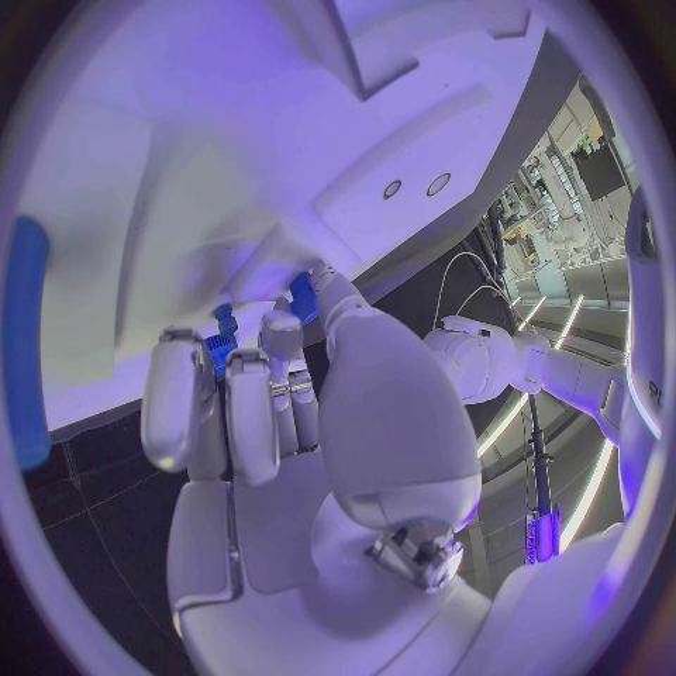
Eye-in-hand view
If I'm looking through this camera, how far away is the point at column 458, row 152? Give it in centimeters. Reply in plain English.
The point at column 458, row 152 sits about 8.5 centimetres away.

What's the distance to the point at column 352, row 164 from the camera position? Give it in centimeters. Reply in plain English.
7.6 centimetres, roughly.

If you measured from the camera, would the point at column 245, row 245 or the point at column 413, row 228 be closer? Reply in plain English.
It's the point at column 245, row 245.

